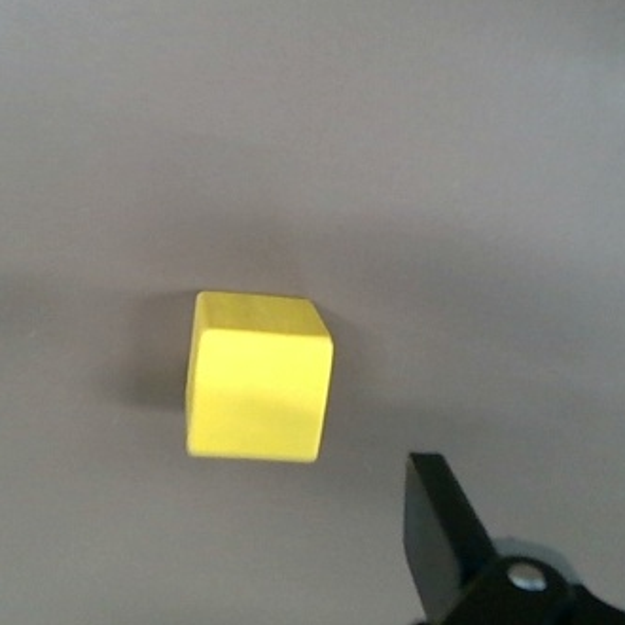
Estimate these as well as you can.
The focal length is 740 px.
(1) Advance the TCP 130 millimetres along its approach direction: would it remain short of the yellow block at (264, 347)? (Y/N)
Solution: N.
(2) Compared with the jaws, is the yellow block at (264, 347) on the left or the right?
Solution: For the yellow block at (264, 347), it's right.
